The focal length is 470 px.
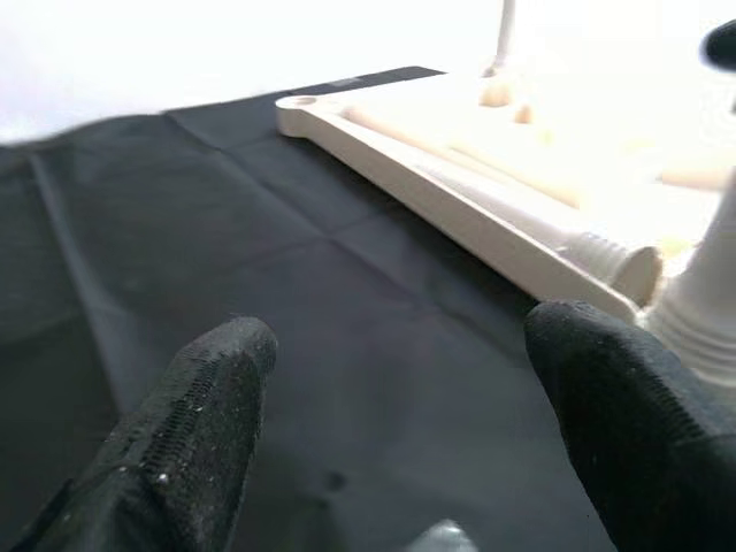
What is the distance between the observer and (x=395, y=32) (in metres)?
0.844

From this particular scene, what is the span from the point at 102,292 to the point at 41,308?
3.6 centimetres

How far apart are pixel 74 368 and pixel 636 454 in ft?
0.915

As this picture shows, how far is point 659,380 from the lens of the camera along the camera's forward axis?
0.064 meters

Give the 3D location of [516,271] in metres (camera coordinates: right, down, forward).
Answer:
(0.094, -0.004, 0.305)

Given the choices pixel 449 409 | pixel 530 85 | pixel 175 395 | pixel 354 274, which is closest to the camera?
pixel 175 395

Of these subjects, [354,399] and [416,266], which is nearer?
[354,399]

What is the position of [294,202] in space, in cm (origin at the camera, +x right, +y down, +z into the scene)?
(-7.0, -6.7, 41.2)

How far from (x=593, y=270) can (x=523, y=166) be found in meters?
0.185

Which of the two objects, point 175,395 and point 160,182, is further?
point 160,182

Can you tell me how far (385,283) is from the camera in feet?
1.032

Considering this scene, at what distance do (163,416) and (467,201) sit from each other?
300 millimetres

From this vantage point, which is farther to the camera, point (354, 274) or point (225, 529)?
point (354, 274)

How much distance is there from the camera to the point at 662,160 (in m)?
0.422

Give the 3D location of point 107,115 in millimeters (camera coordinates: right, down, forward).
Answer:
(-368, -225, 635)

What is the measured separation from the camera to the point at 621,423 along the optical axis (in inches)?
2.68

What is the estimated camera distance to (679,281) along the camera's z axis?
0.201m

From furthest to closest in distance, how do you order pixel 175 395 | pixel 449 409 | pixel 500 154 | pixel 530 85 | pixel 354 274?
pixel 530 85
pixel 500 154
pixel 354 274
pixel 449 409
pixel 175 395

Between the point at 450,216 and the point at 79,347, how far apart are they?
0.857 feet

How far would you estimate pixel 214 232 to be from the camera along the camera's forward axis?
0.372m

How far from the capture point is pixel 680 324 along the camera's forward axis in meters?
0.202

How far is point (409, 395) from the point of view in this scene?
23.7 centimetres
